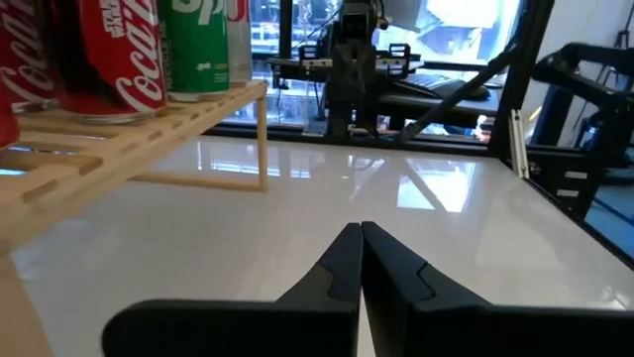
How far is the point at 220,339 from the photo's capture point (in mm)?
36

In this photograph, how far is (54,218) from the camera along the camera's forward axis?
129mm

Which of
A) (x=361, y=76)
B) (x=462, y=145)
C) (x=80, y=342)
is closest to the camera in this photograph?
(x=80, y=342)

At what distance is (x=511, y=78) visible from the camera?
2.163 feet

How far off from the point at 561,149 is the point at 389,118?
1.425 feet

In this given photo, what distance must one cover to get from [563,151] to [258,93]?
2.314 ft

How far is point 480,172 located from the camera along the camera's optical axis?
638 millimetres

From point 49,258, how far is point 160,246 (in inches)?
4.36

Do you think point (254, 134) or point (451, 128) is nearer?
point (254, 134)

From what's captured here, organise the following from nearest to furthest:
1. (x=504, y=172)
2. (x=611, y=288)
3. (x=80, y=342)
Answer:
(x=80, y=342)
(x=611, y=288)
(x=504, y=172)

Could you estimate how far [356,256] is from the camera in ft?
0.253

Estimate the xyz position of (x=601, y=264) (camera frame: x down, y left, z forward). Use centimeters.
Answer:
(9.8, -33.9, 38.2)

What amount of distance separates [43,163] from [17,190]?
30mm

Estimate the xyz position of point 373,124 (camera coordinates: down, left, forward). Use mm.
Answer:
(-141, -132, 780)

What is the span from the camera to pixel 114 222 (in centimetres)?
40.7

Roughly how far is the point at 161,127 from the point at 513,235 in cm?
43.9

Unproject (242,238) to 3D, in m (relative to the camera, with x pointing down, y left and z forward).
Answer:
(0.068, 0.095, 0.392)

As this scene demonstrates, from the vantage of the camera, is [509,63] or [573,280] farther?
[509,63]

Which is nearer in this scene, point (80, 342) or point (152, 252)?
point (80, 342)

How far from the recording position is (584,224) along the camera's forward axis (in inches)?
18.01

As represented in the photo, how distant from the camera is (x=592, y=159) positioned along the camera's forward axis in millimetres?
687

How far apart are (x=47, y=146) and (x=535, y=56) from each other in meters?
0.775

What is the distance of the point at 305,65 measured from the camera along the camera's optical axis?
1.738 feet
